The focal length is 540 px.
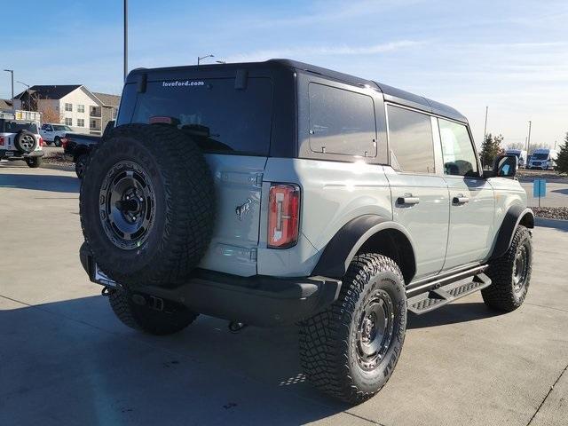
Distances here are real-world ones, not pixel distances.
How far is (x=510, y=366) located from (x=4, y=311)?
14.0 feet

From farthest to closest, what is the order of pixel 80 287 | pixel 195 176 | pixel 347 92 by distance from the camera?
1. pixel 80 287
2. pixel 347 92
3. pixel 195 176

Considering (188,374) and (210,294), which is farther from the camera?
(188,374)

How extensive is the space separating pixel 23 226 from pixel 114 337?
220 inches

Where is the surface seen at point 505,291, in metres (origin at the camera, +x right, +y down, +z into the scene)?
(2.23, 0.79, 5.40)

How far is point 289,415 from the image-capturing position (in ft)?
10.5

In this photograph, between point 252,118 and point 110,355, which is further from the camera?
point 110,355

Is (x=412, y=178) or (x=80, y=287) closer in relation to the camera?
(x=412, y=178)

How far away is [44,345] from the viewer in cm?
404

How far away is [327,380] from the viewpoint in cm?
318

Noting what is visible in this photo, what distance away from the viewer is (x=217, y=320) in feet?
16.2

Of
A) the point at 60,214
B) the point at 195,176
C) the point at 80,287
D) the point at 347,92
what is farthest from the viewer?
the point at 60,214

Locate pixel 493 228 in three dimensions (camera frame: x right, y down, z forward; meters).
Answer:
(2.04, 0.15, 5.22)

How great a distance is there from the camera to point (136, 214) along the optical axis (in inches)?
125

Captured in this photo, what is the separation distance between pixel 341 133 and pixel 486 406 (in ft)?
6.47

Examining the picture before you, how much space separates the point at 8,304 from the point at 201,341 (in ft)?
6.33

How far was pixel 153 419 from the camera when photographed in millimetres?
3068

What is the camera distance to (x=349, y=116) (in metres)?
3.53

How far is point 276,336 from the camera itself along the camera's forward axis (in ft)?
15.0

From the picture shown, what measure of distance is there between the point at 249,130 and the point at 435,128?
2054mm

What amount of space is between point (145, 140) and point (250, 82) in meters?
0.73

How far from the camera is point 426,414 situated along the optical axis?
3268mm

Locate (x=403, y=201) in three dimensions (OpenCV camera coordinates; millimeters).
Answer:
(835, -78, 3750)
